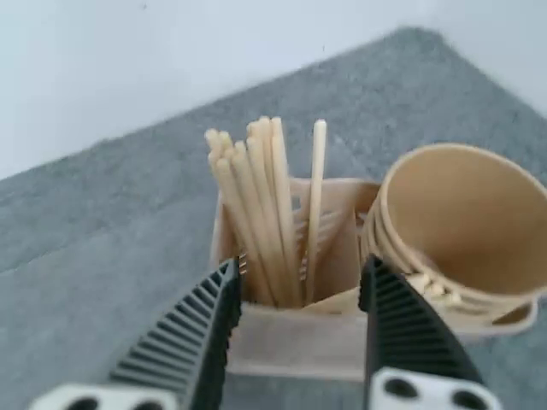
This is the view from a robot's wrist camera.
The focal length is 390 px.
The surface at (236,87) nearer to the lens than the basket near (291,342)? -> No.
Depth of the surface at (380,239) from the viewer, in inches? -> 5.9 in.
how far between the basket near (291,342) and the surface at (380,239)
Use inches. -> 3.6 in.
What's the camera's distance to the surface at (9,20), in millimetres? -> 268 mm.
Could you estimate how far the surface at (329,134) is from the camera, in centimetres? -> 44.7 cm.
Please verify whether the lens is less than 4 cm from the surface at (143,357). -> No.
